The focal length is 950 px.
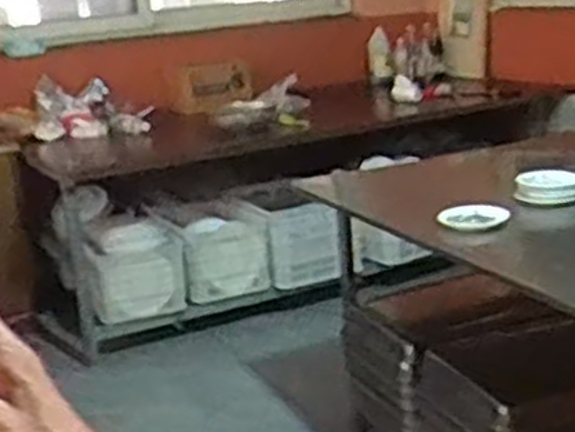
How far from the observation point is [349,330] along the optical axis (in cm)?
253.3

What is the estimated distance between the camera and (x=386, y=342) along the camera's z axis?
8.174ft

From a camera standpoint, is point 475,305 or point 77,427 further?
point 475,305

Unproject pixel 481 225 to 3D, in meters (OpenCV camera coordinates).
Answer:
(0.448, 0.022, 2.182)

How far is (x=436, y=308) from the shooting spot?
2509 millimetres

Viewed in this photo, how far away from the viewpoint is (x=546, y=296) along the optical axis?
1778 mm

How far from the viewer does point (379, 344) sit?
249.3 centimetres

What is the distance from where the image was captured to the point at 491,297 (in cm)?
251.3

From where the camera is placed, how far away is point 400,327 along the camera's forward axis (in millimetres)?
2517

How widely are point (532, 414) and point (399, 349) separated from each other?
0.466 m

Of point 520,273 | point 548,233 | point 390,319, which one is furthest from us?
point 390,319

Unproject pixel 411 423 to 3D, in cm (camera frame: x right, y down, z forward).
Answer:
(32.8, 54.6, 248.7)

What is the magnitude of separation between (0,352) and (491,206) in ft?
6.161

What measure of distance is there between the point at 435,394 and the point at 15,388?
1.848 metres

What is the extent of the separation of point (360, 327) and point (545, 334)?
50.6cm

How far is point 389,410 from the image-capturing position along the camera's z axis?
255.0 cm

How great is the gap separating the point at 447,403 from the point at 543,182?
604 mm

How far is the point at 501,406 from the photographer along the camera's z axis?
212.1 centimetres

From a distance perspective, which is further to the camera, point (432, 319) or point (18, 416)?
point (432, 319)

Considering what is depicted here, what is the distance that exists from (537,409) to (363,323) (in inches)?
21.46

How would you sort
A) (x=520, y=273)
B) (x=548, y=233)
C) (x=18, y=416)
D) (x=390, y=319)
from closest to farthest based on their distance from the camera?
(x=18, y=416)
(x=520, y=273)
(x=548, y=233)
(x=390, y=319)

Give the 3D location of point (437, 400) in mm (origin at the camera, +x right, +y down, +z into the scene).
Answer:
(341, 419, 2138)
